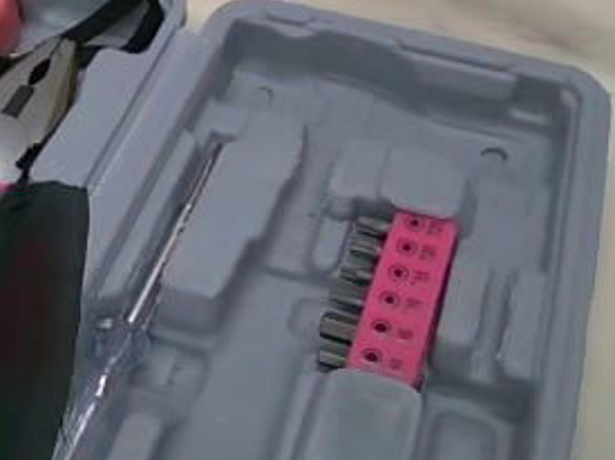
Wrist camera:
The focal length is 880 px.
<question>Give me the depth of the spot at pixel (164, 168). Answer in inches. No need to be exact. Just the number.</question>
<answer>9</answer>
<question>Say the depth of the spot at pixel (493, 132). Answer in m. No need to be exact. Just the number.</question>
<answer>0.25</answer>
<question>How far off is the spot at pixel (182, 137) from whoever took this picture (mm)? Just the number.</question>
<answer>236</answer>
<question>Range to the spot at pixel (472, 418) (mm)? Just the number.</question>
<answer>203</answer>
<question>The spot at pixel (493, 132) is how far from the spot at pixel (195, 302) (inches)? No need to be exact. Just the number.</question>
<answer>4</answer>
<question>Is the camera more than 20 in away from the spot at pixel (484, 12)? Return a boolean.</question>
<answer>false</answer>
